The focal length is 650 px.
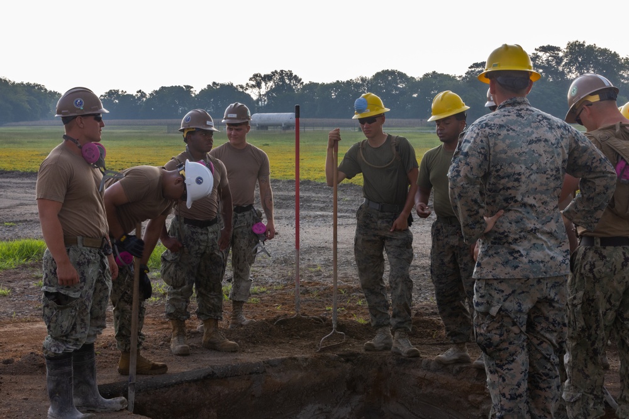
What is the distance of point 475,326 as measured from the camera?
3902 mm

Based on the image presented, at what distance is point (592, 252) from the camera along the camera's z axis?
14.4 ft

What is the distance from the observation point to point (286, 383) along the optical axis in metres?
5.94

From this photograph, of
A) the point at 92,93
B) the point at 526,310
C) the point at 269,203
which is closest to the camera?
the point at 526,310

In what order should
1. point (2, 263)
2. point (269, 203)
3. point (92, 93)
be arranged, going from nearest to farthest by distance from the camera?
point (92, 93) < point (269, 203) < point (2, 263)

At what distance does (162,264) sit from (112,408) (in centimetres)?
160

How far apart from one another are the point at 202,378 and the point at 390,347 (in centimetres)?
182

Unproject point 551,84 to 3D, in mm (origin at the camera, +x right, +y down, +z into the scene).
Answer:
(24641, -13024, 67750)

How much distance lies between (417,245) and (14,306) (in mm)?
6451

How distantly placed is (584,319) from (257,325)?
3.41 metres

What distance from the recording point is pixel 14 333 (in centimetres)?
655

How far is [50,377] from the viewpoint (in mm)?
4316

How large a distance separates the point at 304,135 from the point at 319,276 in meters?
43.9

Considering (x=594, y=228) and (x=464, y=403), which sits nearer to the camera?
(x=594, y=228)

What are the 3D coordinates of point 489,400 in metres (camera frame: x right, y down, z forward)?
(1.46, 1.60, 5.46)

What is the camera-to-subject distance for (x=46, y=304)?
13.9 feet

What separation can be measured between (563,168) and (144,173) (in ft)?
9.52

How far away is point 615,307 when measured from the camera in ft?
14.4

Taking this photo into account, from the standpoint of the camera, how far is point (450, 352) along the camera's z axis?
5.77 metres

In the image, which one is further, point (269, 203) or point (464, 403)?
point (269, 203)

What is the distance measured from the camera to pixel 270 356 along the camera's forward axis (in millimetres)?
6098

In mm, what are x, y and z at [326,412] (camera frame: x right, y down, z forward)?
(111, 1946, 6238)
